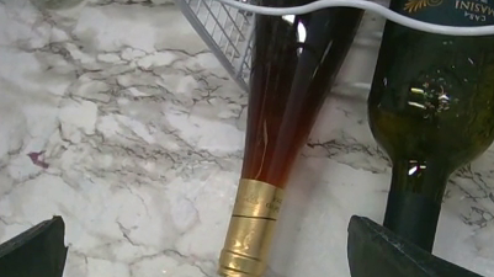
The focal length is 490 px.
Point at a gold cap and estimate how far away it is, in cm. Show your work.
Pixel: (259, 200)
Opposite edges: (230, 226), (273, 237)
Size in the image = √((273 − 230)² + (237 − 226)²) = 44 px
Actual size ≈ 2.7 cm
Distance = focal length × actual size ÷ size in the image = 490 × 2.7 ÷ 44 = 30.1 cm
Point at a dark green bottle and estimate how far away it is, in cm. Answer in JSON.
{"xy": [436, 102], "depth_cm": 25.8}
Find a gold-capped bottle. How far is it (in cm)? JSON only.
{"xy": [299, 53], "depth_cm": 29.9}
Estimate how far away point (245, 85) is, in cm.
36.8
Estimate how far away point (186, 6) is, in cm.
26.7
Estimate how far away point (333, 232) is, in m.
0.327
